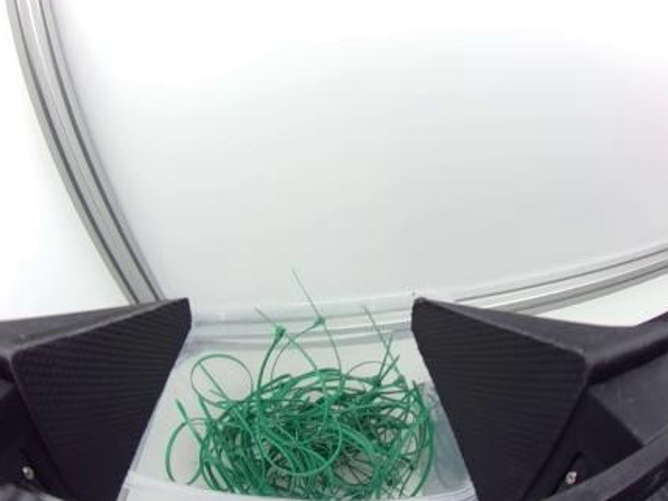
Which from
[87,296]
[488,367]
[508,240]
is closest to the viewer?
[488,367]

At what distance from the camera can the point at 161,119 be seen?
1.106ft

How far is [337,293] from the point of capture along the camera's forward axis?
1.601ft

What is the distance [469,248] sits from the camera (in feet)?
1.449

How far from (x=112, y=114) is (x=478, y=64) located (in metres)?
0.410

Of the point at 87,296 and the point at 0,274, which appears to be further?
the point at 87,296

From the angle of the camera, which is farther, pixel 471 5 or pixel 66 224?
pixel 66 224

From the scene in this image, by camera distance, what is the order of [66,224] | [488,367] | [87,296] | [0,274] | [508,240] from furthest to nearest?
[508,240]
[87,296]
[66,224]
[0,274]
[488,367]

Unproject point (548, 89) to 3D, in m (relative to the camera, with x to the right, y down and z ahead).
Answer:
(0.244, -0.169, 0.310)

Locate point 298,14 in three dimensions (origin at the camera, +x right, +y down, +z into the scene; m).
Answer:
(-0.029, -0.219, 0.276)

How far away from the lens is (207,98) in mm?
326

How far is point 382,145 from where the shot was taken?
36.0cm

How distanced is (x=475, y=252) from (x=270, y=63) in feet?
1.126

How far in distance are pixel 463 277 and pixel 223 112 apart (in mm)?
374

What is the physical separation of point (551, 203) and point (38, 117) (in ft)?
2.090

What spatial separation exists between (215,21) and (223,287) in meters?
0.350

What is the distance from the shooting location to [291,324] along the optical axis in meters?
0.488

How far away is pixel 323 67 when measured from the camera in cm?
30.9

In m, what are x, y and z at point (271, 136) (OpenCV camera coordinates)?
(-0.065, -0.120, 0.353)

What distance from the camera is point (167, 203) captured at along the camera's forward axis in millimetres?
403

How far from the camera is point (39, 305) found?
277 millimetres

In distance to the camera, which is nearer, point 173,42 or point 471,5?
point 471,5

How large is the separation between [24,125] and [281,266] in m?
0.368
